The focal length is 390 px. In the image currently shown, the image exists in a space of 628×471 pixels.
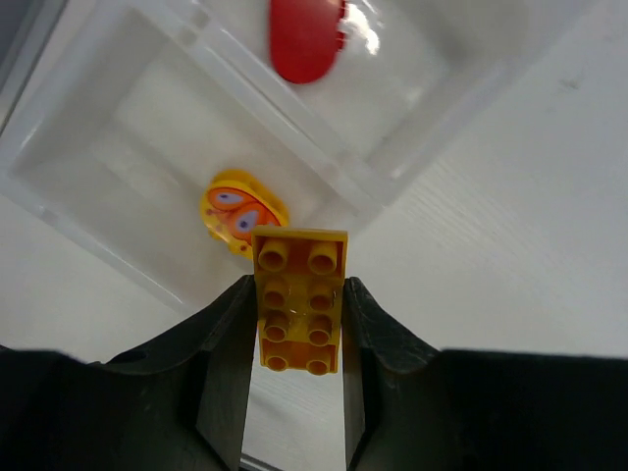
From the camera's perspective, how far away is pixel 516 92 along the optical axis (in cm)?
26.4

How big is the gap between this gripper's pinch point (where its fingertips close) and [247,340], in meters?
0.034

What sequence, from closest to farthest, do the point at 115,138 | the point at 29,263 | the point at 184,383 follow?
the point at 184,383
the point at 115,138
the point at 29,263

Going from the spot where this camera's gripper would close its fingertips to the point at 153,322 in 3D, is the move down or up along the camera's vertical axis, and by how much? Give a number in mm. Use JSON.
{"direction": "down", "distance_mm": 47}

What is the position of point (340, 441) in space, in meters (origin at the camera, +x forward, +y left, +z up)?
(0.368, -0.029, -0.192)

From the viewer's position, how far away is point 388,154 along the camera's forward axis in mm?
255

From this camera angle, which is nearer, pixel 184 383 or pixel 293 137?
pixel 184 383

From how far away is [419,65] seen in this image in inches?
9.80

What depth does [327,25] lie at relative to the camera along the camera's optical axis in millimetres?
206

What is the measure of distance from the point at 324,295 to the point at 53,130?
0.159 m

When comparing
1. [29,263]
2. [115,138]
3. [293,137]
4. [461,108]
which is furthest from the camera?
[29,263]

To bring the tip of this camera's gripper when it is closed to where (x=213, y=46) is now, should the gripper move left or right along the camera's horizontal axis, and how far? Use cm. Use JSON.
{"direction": "left", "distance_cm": 3.7}

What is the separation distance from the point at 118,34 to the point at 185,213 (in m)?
0.128

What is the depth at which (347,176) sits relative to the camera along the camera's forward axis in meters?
0.194

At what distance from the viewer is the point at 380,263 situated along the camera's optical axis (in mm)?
303

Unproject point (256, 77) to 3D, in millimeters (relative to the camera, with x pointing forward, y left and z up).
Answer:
(173, 24, 75)

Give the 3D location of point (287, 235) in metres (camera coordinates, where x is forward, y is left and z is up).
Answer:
(0.126, 0.008, 0.002)

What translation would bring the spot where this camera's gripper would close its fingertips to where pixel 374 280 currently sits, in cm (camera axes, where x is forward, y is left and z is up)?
(15.8, -5.7, -1.4)

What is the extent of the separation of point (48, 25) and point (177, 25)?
124 millimetres

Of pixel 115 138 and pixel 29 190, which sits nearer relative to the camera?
pixel 29 190

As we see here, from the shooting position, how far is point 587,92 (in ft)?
0.880

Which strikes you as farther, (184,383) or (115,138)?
(115,138)

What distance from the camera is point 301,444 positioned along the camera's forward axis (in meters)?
0.365

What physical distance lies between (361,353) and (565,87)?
28.4 cm

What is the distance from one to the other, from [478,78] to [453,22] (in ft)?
0.167

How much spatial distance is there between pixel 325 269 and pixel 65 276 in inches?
9.64

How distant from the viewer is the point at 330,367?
148mm
